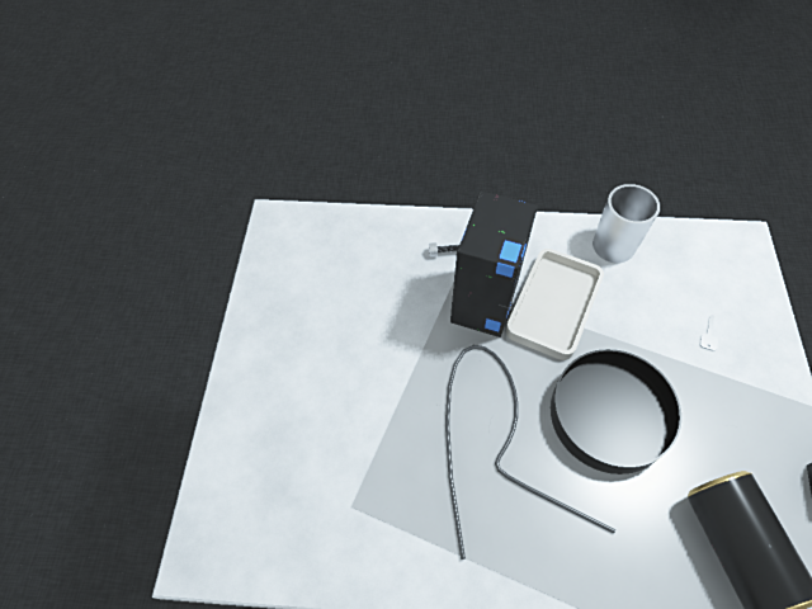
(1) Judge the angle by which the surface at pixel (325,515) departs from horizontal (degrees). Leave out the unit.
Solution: 0
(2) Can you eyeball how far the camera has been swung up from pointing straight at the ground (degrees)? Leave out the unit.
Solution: 30
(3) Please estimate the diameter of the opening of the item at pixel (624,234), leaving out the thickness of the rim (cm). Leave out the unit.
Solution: 5.5
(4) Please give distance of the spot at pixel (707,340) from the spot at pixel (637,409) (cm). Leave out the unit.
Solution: 13.4
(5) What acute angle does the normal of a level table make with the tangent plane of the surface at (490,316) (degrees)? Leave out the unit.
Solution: 0
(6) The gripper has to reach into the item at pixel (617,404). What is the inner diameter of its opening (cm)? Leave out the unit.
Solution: 13.1
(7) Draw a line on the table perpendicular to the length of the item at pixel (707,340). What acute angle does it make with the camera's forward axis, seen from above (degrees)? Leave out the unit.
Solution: 70
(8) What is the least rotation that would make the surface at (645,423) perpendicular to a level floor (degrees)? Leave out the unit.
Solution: 90
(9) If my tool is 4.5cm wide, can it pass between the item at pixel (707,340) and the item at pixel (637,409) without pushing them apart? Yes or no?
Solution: Yes
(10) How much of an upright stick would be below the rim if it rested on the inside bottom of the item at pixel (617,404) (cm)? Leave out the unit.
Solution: 2.6
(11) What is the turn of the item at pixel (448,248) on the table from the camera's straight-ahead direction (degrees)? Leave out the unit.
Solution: 87
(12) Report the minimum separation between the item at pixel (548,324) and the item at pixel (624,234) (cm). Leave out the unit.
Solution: 2.7
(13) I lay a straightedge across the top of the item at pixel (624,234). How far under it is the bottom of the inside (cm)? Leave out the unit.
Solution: 7.8
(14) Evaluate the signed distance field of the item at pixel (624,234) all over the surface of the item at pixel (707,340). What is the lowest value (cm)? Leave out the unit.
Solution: 11.9
